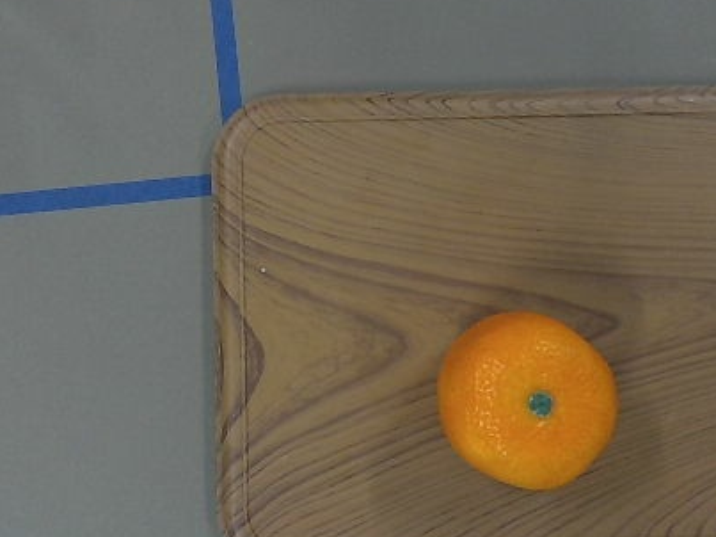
(1) From this vantage point, how far off is the spot at <235, 395> (millimetres)? Just the number.
Solution: 377
(2) From this vantage point, how far off is the spot at <420, 392> (millimetres)? Just the number.
Solution: 381
(3) From this vantage point, how far off is the orange at <530, 400> (millimetres)? Just the number.
Solution: 333
(4) From this vantage point, how far off is the spot at <393, 336> (millimetres)? Just the number.
Solution: 380
(5) From this vantage point, how far off is the spot at <583, 274> (millimetres)? Just the number.
Solution: 385
